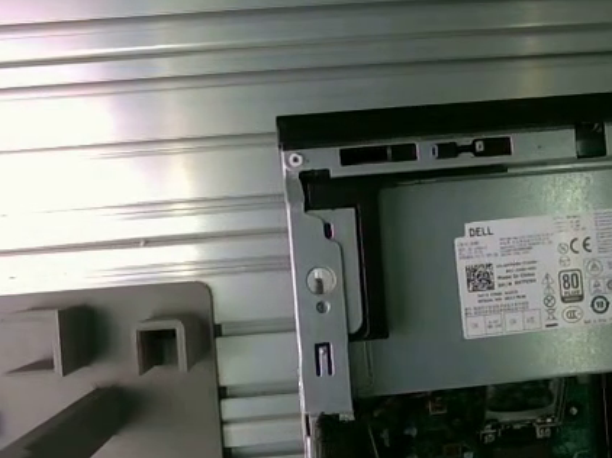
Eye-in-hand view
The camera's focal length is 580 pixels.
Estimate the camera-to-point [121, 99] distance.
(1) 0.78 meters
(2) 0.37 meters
(2)
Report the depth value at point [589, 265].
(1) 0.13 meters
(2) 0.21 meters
(2)
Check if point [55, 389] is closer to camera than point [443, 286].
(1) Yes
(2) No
(2)
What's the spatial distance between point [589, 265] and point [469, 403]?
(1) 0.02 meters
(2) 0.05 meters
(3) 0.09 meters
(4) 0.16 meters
(4)
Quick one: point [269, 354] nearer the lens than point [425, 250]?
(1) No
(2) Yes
(1)
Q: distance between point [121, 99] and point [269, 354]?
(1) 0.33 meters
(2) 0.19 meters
(2)
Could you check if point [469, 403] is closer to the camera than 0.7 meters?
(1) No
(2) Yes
(2)
